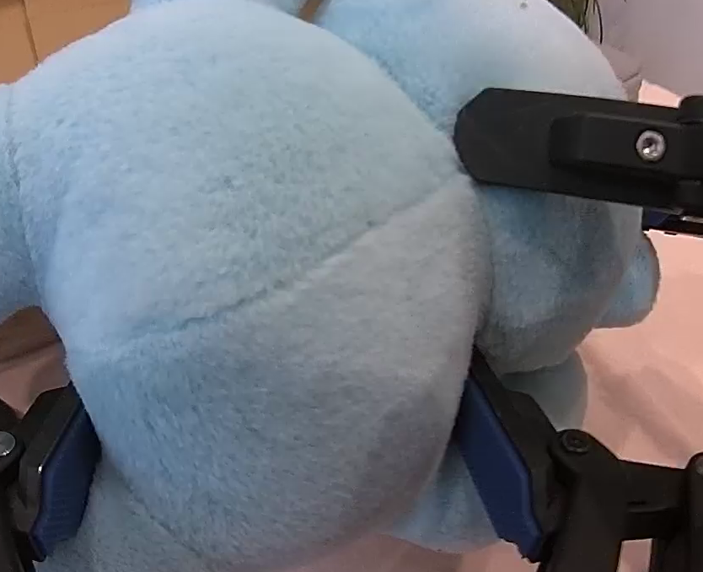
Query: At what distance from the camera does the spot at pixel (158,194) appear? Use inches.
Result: Approximately 2.7 inches
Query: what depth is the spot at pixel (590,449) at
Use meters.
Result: Approximately 0.085 meters
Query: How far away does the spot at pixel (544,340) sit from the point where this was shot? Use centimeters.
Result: Approximately 11.3 centimeters
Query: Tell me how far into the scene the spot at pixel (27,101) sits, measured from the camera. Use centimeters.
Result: Approximately 6.9 centimeters
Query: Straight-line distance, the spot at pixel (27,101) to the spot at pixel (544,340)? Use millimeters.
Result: Approximately 114 millimeters
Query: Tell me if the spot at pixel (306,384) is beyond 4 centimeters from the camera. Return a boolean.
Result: True
